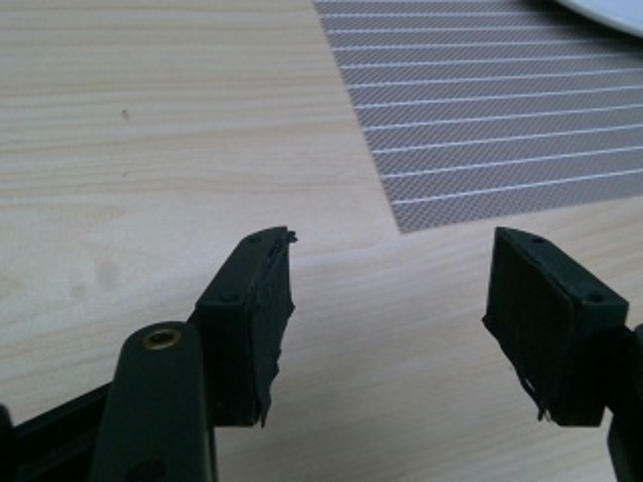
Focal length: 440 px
How far away does the surface at (406, 440) sit from the point where this was shot? Use a full sentence.
In this image, the depth of the surface at (406, 440) is roughly 124 millimeters.
Tell me how far into the scene the surface at (242, 456) sits, measured from the camera. Tell me briefly.
The depth of the surface at (242, 456) is 119 millimeters.
how far is it the surface at (75, 135) to the surface at (220, 175)
Use a full sentence.
In the real scene, the surface at (75, 135) and the surface at (220, 175) are separated by 55 millimeters, point to point.
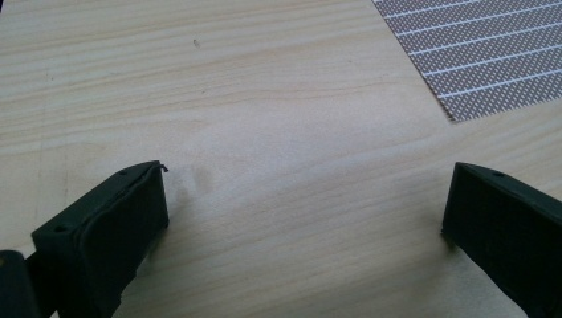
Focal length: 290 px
How far away does the surface at (154, 298) sit from the point where this was shot? Use a full sentence.
In this image, the depth of the surface at (154, 298) is roughly 85 millimeters.
Tell me how far into the scene the surface at (41, 143) sits, measured from the camera. Tell me briefly.
The depth of the surface at (41, 143) is 109 millimeters.
how far is it the surface at (159, 240) to the surface at (130, 229)
Use a full sentence.
In the real scene, the surface at (159, 240) and the surface at (130, 229) are separated by 28 millimeters, point to point.
